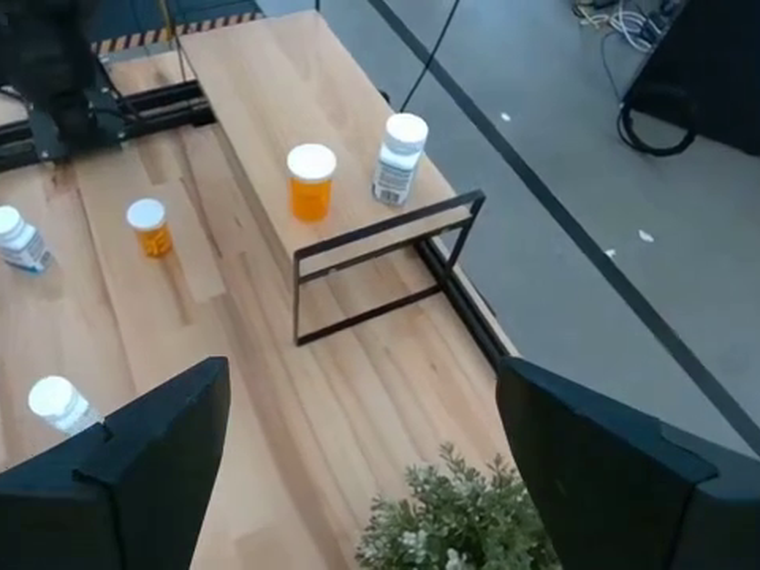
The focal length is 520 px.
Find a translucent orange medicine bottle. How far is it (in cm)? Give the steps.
Pixel: (312, 157)
Edges: (311, 144), (311, 220)
Apparent span = 220 - 144 = 76 px
Actual span ≈ 7.5 cm
Distance from the camera = focal length · actual span / apparent span = 520 · 7.5 / 76 = 51.3 cm
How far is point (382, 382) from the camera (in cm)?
59.2
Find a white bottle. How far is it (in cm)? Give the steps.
Pixel: (407, 129)
Edges: (389, 203), (410, 114)
Apparent span = √((410 - 389)² + (203 - 114)²) = 91 px
Actual span ≈ 8.9 cm
Distance from the camera = focal length · actual span / apparent span = 520 · 8.9 / 91 = 50.9 cm
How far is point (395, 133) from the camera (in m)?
0.474
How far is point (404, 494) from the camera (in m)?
0.528
